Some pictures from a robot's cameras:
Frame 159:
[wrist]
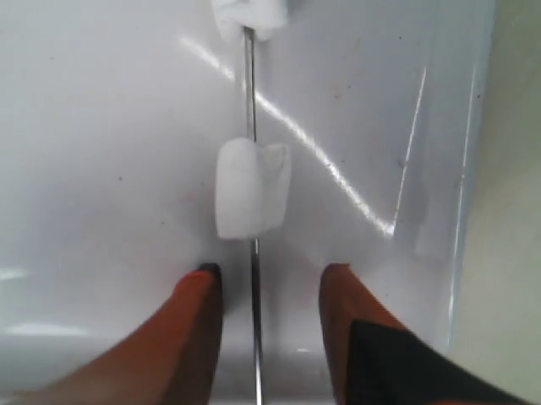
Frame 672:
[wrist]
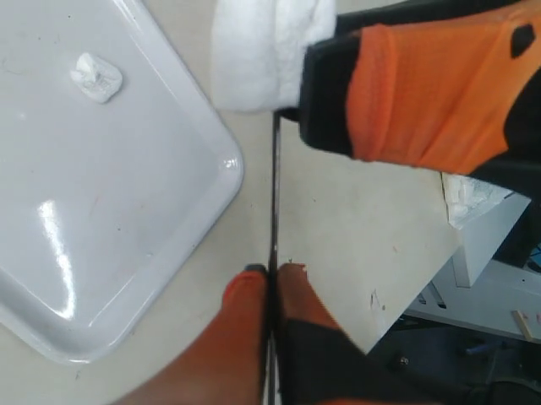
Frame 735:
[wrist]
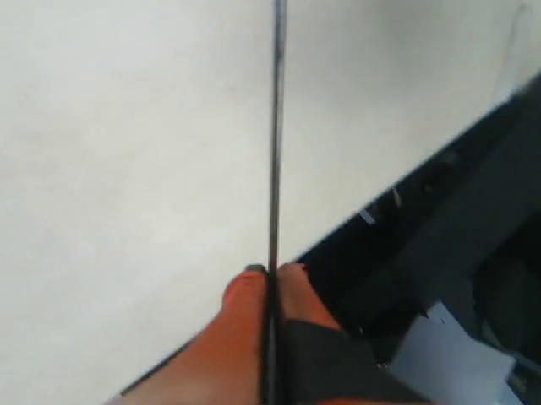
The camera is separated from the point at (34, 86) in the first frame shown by 11.2 centimeters.
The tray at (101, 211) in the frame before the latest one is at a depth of 26.6 centimeters.
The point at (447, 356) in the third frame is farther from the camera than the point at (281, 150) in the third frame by 7.8 centimeters.
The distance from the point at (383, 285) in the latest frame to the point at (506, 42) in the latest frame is 23.3 centimeters.
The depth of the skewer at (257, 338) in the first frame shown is 13.0 centimeters.
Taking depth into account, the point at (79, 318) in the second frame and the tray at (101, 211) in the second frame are 6.4 centimeters apart.
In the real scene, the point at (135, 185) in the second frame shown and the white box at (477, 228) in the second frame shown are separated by 75.3 centimeters, point to point.
